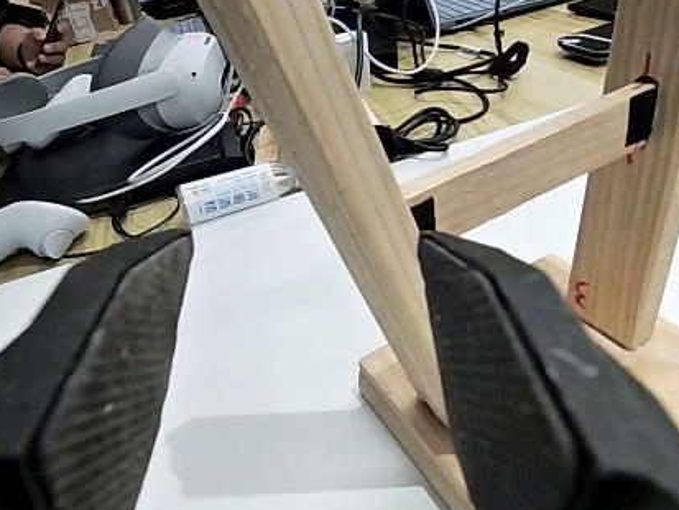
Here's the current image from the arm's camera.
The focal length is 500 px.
Prompt: Is the surface at (129, 468) nearer the camera than the surface at (393, 137), or is it the reverse? Reply in plain English.
Response: The surface at (129, 468) is closer.

Prompt: Is the surface at (224, 94) nearer the camera than the surface at (369, 380), or is it the reverse? Reply in plain English.
Response: The surface at (369, 380) is closer.

Prompt: Is the surface at (127, 106) nearer the camera than the surface at (668, 400), or is it the reverse? Reply in plain English.
Response: The surface at (668, 400) is closer.

Prompt: what is distance of the surface at (480, 115) to the camera
(Unit: m) Reply in plain English.
Response: I'd say 0.525m.

Prompt: Based on this photo, what's the distance between the surface at (480, 115) and the surface at (369, 380) in m? Reply in plain English.
Response: ~0.366m

